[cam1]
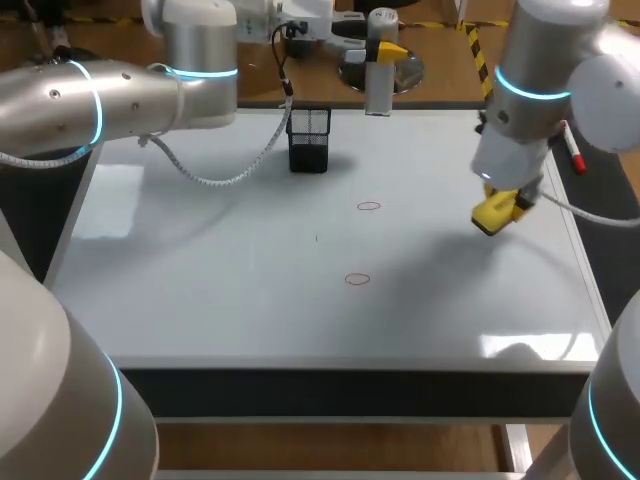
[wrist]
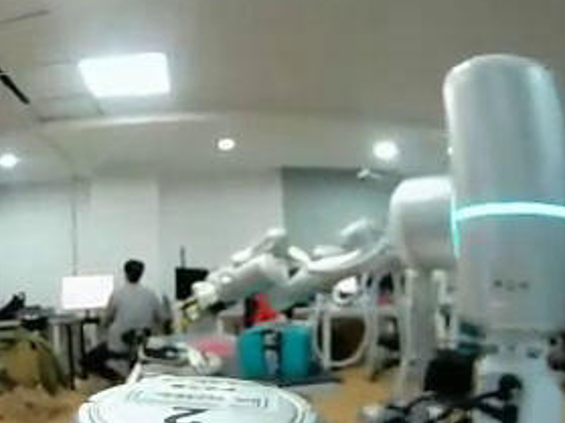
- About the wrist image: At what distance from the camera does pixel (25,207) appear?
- 438 cm.
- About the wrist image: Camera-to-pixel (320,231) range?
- 496 cm.
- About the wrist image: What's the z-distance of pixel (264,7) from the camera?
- 234 cm.
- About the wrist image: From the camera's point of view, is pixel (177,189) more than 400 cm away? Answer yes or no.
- Yes.
